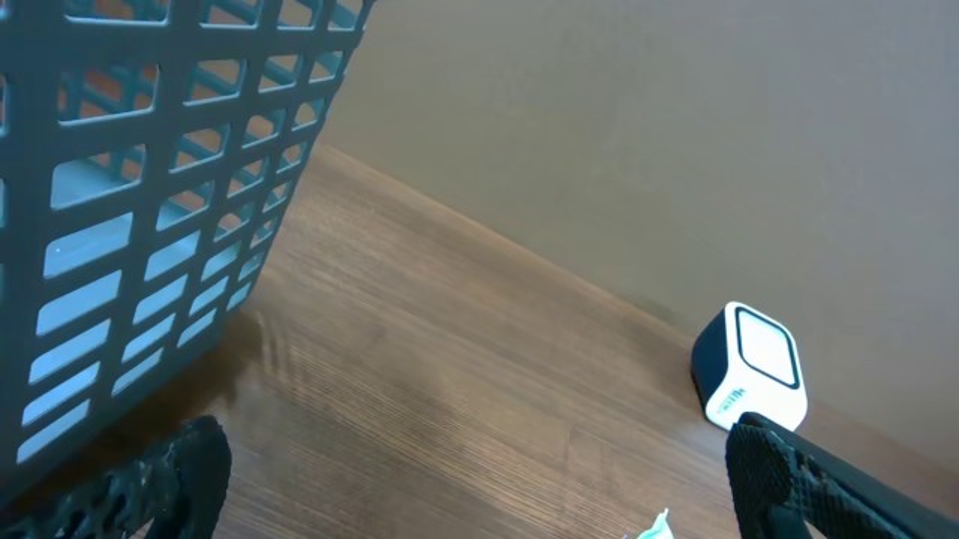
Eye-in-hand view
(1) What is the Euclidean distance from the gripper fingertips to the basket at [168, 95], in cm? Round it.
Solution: 12 centimetres
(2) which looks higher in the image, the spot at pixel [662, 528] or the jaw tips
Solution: the jaw tips
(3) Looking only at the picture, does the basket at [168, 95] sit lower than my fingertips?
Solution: no
